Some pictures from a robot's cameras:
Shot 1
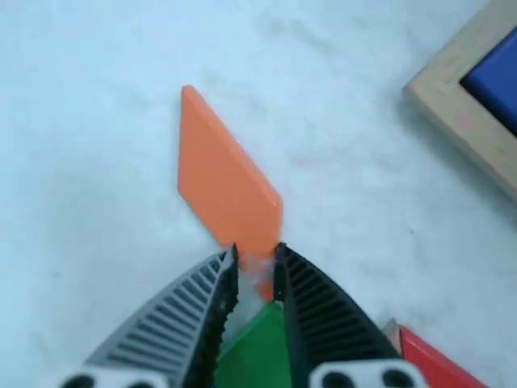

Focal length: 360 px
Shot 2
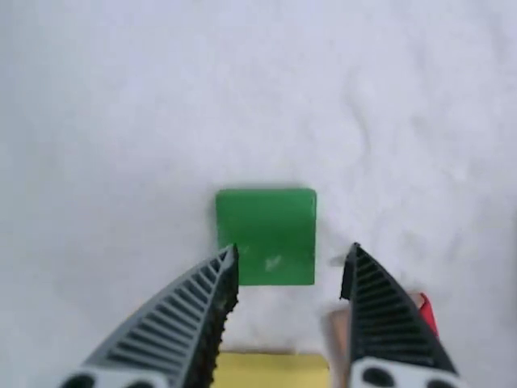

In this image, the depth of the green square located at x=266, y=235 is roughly 13.5 centimeters.
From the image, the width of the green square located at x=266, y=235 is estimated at 3.7 centimeters.
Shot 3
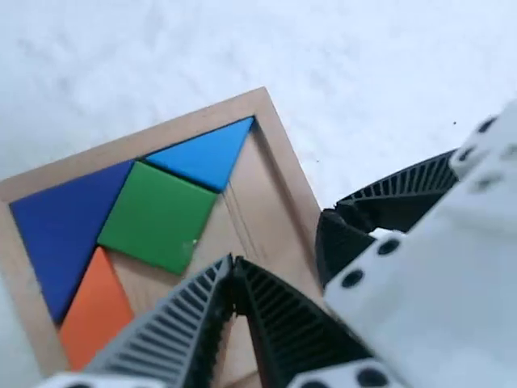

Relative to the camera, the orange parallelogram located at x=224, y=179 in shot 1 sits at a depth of 11.7 centimeters.
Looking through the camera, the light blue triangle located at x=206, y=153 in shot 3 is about 16.0 centimeters away.
